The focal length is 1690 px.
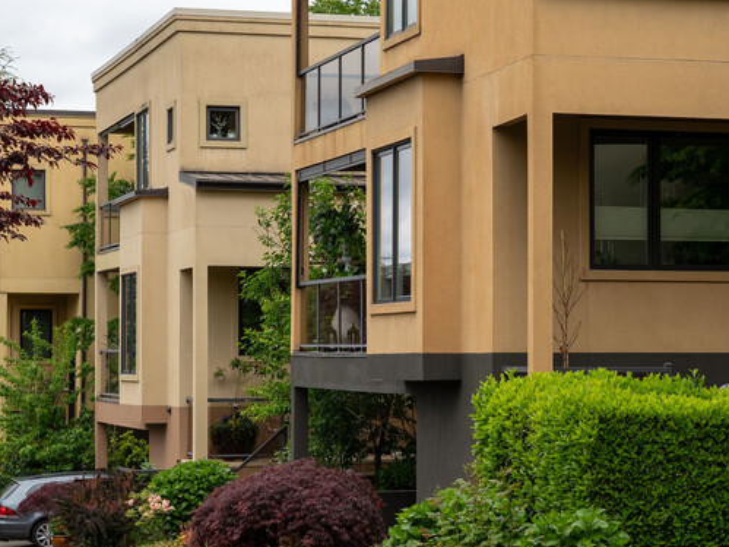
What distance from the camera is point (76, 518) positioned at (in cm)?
2734

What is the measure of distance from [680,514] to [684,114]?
5205mm

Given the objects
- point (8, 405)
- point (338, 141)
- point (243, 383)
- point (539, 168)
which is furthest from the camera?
point (8, 405)

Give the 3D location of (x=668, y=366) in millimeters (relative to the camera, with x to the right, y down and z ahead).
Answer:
(3361, 1031, 18478)

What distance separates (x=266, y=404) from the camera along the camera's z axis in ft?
102

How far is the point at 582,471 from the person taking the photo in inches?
573

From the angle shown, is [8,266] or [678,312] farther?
[8,266]

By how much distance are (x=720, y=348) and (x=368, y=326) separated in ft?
16.3

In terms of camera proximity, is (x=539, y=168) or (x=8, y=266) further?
(x=8, y=266)

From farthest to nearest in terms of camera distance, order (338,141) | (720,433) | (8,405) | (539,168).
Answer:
1. (8,405)
2. (338,141)
3. (539,168)
4. (720,433)

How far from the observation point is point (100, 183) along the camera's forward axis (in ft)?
133

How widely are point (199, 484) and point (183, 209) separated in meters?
8.31

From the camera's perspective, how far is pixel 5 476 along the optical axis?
38417 millimetres

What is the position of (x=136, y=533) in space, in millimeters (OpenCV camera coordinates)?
(-3595, 4116, 27297)

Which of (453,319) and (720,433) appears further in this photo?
(453,319)

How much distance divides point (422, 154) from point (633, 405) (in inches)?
251

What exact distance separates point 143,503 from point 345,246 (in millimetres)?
5866

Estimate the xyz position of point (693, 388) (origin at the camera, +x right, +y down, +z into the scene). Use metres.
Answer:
(3.06, 1.07, 15.54)

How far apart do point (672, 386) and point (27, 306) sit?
36.7m

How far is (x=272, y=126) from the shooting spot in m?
34.1

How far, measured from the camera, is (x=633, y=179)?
19.1m

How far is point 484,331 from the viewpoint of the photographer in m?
19.3

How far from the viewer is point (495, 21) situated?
18851mm
